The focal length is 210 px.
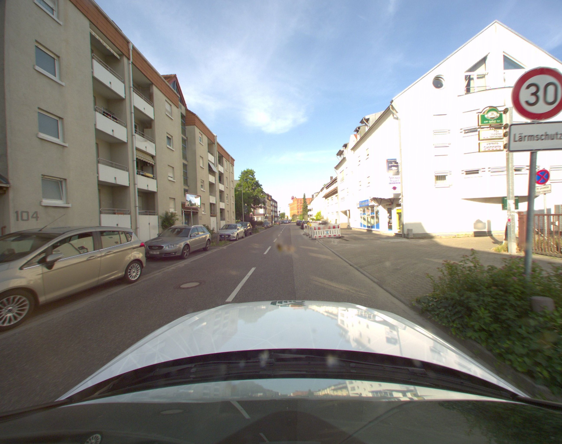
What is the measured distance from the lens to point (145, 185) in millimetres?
14971

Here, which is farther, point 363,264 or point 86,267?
point 363,264

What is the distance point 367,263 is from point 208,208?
2316 centimetres

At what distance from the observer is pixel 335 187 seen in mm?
35945

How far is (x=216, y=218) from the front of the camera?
2934 centimetres

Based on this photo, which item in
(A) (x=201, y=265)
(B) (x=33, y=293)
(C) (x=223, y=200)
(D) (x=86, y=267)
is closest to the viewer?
(B) (x=33, y=293)

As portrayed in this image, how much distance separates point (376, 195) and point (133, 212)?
61.9ft

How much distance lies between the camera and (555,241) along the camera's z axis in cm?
764

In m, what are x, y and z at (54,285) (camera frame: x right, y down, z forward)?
(-4.27, 1.19, 3.89)

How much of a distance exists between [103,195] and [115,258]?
10745 millimetres

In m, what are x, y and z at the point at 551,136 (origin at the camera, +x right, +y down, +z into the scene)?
(3.05, -0.96, 2.41)

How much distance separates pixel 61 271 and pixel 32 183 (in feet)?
25.2

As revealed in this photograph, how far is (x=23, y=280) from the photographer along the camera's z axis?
3.43 metres

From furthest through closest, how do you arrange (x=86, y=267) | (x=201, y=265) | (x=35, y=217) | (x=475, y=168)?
(x=475, y=168) > (x=35, y=217) > (x=201, y=265) > (x=86, y=267)

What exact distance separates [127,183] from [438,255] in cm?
1707

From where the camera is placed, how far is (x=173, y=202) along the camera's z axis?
61.7 feet

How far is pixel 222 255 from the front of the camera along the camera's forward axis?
34.4 ft

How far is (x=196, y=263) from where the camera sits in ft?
27.2

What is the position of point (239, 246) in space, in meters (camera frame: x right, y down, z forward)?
(-2.99, 1.67, 13.69)

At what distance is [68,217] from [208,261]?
280 inches

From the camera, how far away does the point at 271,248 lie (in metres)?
12.0

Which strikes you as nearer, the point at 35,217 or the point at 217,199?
the point at 35,217

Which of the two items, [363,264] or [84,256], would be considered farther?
[363,264]
